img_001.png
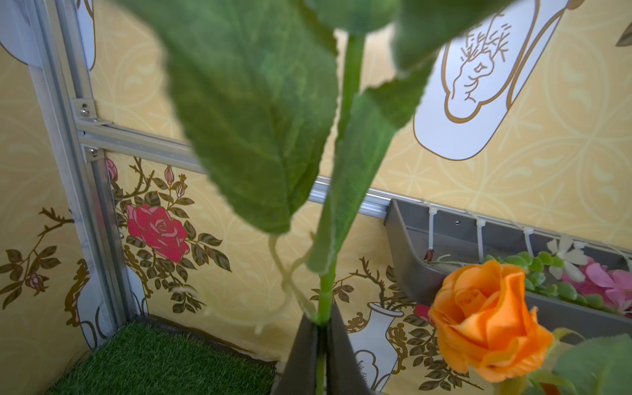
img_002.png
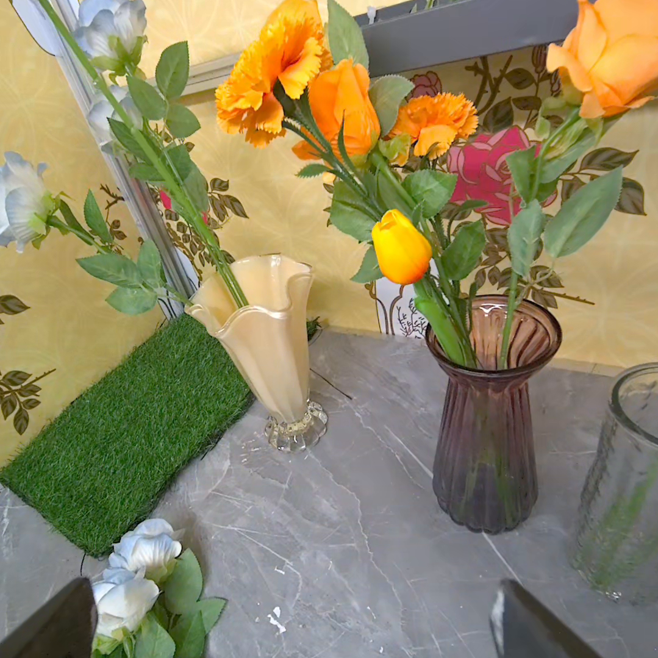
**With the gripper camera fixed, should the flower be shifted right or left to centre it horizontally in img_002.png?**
Left.

